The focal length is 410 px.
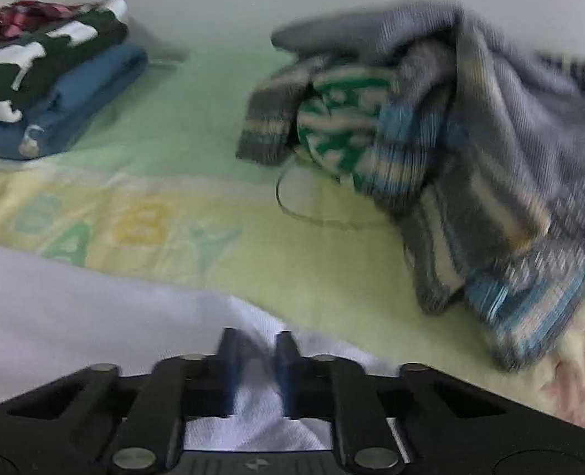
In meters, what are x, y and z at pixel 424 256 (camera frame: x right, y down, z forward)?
(0.070, 0.010, 0.210)

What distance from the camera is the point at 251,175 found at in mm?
277

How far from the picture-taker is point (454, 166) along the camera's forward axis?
0.690 feet

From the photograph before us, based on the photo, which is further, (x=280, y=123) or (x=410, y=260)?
(x=280, y=123)

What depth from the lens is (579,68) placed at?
26.7 centimetres

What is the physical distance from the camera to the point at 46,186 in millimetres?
270

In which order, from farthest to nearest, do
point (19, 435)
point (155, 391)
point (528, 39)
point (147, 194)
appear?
point (528, 39)
point (147, 194)
point (155, 391)
point (19, 435)

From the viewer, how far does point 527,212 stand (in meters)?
0.16

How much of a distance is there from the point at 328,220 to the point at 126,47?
297 millimetres

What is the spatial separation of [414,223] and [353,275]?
1.88 inches

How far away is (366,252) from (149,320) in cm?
12.5

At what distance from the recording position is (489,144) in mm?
179

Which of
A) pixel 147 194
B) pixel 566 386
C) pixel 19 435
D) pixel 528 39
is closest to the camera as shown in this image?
pixel 19 435

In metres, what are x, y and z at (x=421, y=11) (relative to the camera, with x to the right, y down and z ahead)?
(0.086, -0.145, 0.228)

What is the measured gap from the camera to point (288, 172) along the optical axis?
0.28 m

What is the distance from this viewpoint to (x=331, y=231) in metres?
0.24

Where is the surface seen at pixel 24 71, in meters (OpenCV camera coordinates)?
(-0.202, -0.129, 0.246)

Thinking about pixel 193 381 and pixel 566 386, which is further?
pixel 566 386

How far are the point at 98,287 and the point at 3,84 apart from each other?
20.6 centimetres

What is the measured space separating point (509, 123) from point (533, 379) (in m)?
0.12

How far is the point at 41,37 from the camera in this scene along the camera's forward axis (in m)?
0.27

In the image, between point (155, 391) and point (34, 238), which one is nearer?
point (155, 391)

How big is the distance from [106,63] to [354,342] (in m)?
0.33
